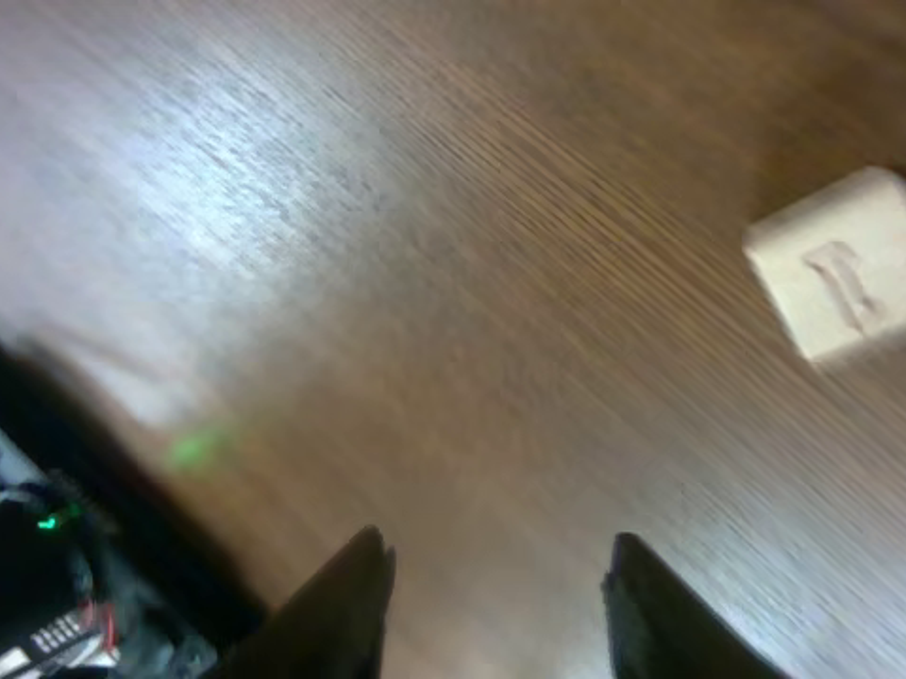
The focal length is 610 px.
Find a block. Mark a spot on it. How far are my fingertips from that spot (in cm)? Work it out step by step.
Where the fingertips would meet: at (493, 562), depth ≈ 9.5 cm
Block: at (846, 253), depth ≈ 12.6 cm
Forward = object depth - fingertip depth = 12.6 - 9.5 = 3.1 cm
Right of the fingertips ≈ 7.3 cm
Down from the fingertips ≈ -5.2 cm
Distance = sqrt(forward^2 + right^2 + down^2) = sqrt(3.1^2 + 7.3^2 + (-5.2)^2) = 9.5 cm
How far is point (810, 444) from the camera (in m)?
0.166
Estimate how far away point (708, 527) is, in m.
0.186
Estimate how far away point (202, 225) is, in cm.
23.3
